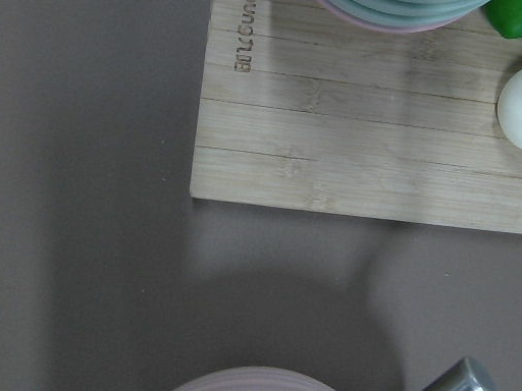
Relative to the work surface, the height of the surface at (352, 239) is 0 mm.
